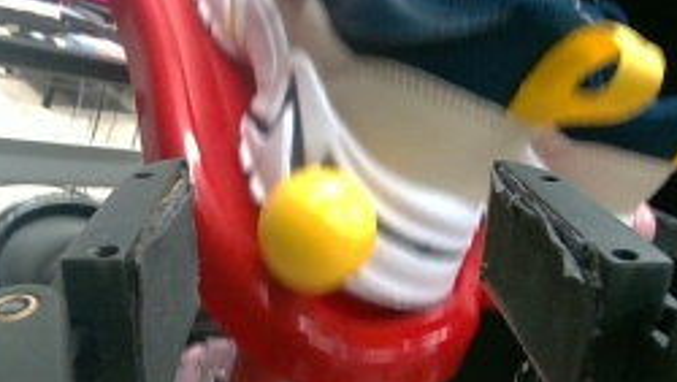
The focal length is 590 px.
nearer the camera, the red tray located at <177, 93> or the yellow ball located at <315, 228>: The yellow ball.
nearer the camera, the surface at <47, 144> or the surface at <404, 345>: The surface at <404, 345>.
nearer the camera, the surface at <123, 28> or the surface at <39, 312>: The surface at <39, 312>.
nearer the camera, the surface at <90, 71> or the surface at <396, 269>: The surface at <396, 269>.
